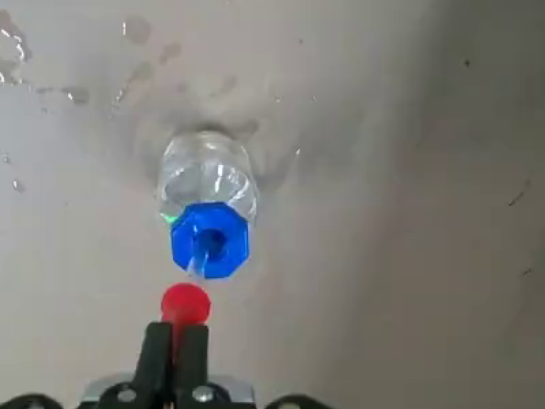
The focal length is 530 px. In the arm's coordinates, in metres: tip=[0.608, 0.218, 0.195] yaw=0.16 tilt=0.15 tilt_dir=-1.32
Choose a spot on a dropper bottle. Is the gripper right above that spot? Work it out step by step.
Dropper bottle: at (207, 192)
Where the gripper would land: (187, 237)
Error right in the picture ≈ 0.009 m
Error up in the picture ≈ 0.009 m
Picture right, in the arm's axes = (cos(yaw), sin(yaw)) = (cos(0.16), sin(0.16)) = (0.987, 0.159)
Picture up, in the arm's axes = (-sin(yaw), cos(yaw)) = (-0.159, 0.987)
Move = error right × picture right + error up × picture up = 0.009 × (0.987, 0.159) + 0.009 × (-0.159, 0.987) = (0.007, 0.010) m
Target = tip + move = (0.608, 0.218) + (0.007, 0.010) = (0.615, 0.228) m
Length of the move = √(0.007² + 0.010²) = 0.012 m
Lined up (within 0.02 m)? 0.012 < 0.02, so yes
